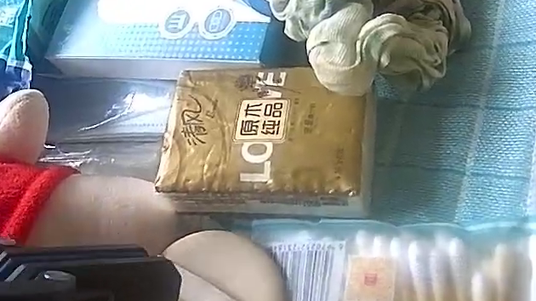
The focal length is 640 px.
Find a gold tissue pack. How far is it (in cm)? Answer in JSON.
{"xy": [253, 139], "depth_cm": 20.3}
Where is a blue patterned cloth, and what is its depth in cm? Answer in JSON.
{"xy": [466, 150], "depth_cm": 20.9}
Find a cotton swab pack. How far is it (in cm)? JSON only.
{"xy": [447, 296], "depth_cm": 19.4}
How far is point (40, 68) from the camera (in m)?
0.259
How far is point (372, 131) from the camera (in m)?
0.205
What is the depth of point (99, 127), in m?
0.250
